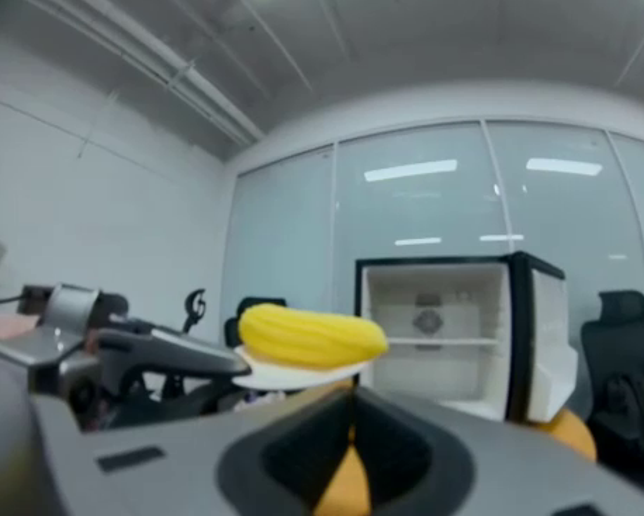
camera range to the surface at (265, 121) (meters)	2.07
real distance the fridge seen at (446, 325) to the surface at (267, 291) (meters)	1.24
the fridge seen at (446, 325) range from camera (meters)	0.57
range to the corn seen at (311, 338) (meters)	0.17
